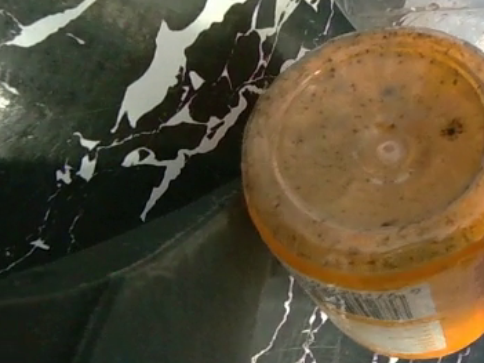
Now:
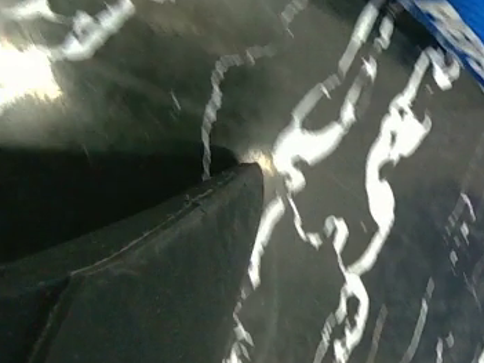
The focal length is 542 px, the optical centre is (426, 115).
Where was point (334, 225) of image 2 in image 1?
hidden
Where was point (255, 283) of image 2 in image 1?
[324, 317]
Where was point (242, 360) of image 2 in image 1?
out of view
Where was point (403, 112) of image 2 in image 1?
hidden
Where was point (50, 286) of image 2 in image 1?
on the gripper
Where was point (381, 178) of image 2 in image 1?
hidden
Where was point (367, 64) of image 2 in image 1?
hidden
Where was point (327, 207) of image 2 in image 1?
hidden
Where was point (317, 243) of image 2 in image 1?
hidden
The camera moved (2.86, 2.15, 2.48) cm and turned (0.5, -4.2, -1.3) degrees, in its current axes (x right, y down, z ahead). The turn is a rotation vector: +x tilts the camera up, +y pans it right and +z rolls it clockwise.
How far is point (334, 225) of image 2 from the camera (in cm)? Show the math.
Same point in image 1: hidden, so can't triangulate
Depth ≈ 18.2 cm
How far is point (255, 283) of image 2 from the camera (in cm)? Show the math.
Same point in image 1: (324, 317)
Lens distortion: small
With the camera's turn undone = (324, 317) rotated by (-0.5, 4.2, 1.3) degrees = (360, 318)
Parallax in x = 360 − 255 = 105 px
Pixels from centre = 360 − 426 = -66 px
Depth = (focal length × move right − pixels from centre × move ahead) ÷ parallax = (542 × 2.86 − (-66) × 2.48) ÷ 105 = (1550.12 − (-163.68)) ÷ 105 = 1713.8 ÷ 105 = 16.3 cm
